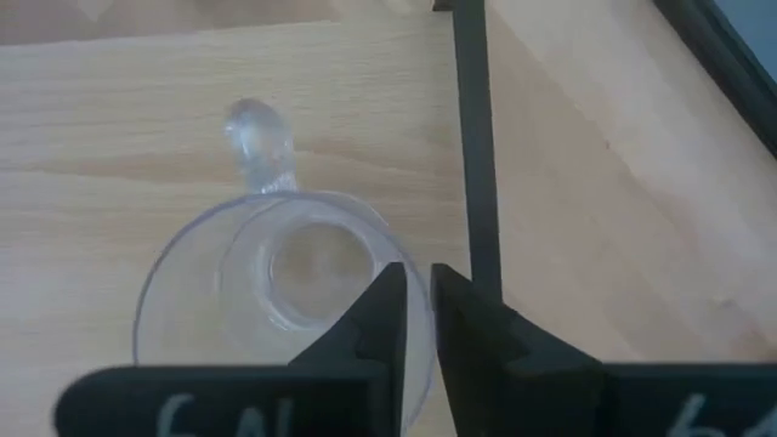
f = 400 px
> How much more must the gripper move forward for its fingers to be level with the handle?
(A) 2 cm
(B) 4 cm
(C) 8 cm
C
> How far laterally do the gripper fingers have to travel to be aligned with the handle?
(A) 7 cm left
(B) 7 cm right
A
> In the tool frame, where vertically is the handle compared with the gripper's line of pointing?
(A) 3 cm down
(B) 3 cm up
B
